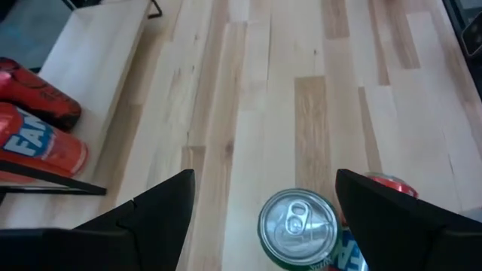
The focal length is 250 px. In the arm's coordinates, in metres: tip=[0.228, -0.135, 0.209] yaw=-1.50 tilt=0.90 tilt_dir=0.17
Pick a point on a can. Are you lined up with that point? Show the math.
Can: at (298, 222)
Going straight down, the gripper lands at: (272, 222)
Offset right in the image: about 0.018 m
Offset up in the image: about -0.002 m
Image right, in the arm's axes = (cos(yaw), sin(yaw)) = (cos(-1.50), sin(-1.50)) = (0.071, -0.997)
Image up, in the arm's axes = (-sin(yaw), cos(yaw)) = (0.997, 0.071)
Move = offset right * image right + offset up * image up = 0.018 * (0.071, -0.997) + (-0.002) * (0.997, 0.071) = (-0.001, -0.018) m
Target = tip + move = (0.228, -0.135) + (-0.001, -0.018) = (0.227, -0.153) m
Length of the move = sqrt((-0.001)^2 + (-0.018)^2) = 0.018 m
Lined up (within 0.02 m)? 0.018 < 0.02, so yes
